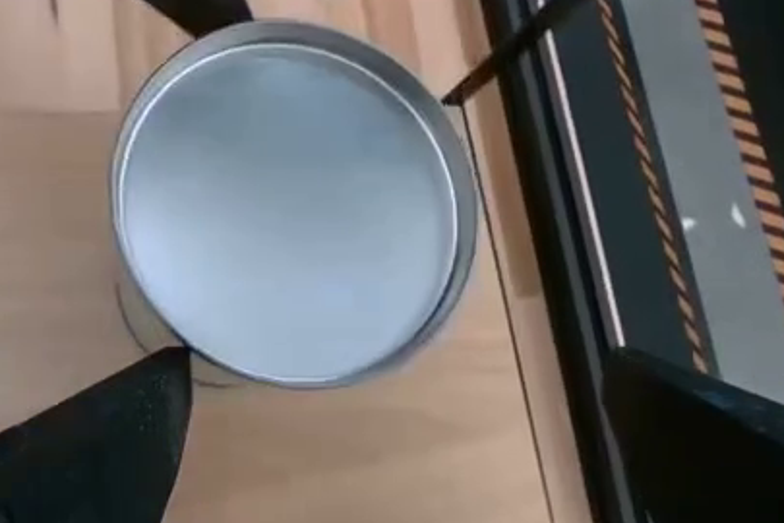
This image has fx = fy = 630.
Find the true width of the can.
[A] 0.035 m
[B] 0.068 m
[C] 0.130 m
B
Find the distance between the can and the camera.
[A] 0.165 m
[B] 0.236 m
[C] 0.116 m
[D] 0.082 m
C
